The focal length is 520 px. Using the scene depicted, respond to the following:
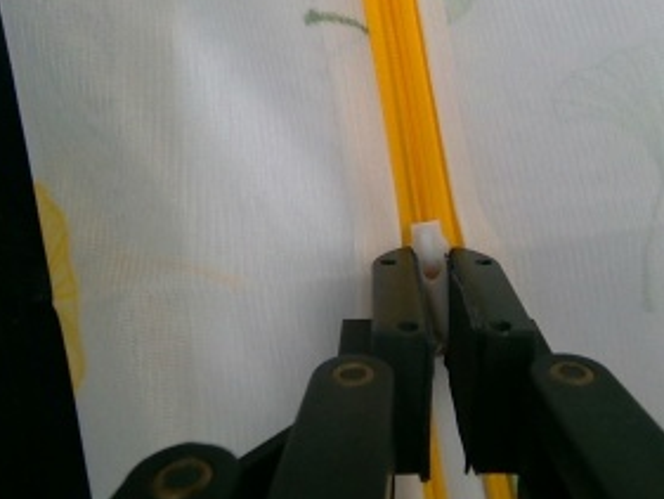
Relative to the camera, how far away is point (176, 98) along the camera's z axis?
0.125 metres

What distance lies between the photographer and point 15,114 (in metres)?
0.131

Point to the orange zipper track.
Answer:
(402, 93)

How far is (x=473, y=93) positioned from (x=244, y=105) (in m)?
0.054

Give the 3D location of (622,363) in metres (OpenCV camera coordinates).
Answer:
(0.074, 0.029, 0.123)

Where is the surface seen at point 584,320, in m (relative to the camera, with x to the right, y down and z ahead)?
(0.060, 0.017, 0.117)

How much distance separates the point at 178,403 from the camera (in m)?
0.100

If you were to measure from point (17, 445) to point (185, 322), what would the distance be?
56 mm

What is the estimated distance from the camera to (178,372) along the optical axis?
10.2 cm

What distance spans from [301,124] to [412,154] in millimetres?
23

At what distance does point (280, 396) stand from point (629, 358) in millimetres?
89

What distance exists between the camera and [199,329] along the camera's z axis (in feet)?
0.388

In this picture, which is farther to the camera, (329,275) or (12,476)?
(12,476)

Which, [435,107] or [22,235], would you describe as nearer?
[435,107]

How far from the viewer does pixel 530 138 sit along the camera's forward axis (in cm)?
12.3

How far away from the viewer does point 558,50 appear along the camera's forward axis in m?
0.121

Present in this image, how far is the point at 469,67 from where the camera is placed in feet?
0.403

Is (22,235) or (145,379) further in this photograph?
(22,235)
